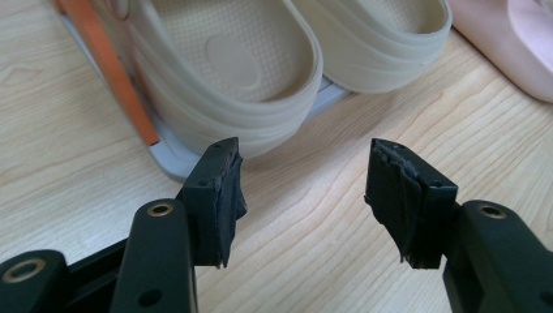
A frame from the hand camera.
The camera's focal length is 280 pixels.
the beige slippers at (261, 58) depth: 15.8 centimetres
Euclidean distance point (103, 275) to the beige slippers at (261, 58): 12.8 centimetres
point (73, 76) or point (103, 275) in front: point (103, 275)
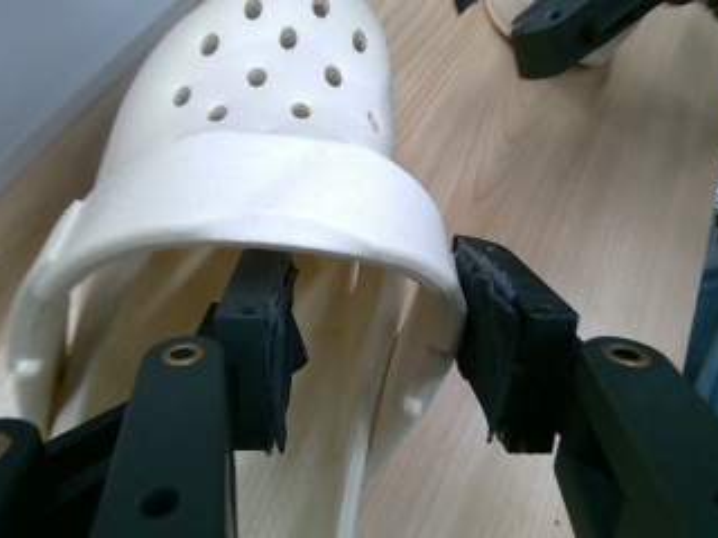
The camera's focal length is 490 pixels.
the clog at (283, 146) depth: 9.1 centimetres
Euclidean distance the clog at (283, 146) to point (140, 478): 6.2 centimetres
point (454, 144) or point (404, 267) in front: point (404, 267)
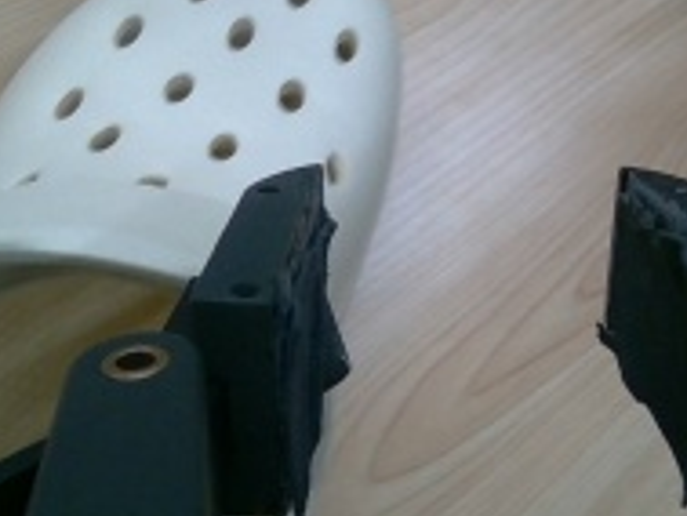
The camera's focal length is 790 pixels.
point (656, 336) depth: 9.0 centimetres
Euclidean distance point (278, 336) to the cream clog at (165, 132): 10.7 centimetres
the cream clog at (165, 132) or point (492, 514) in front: the cream clog at (165, 132)
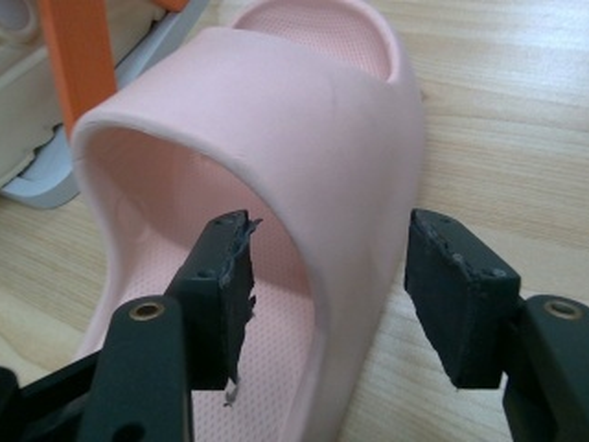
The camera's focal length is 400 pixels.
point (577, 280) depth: 14.0 centimetres
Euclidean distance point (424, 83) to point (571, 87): 6.3 centimetres
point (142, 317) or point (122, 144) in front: point (142, 317)
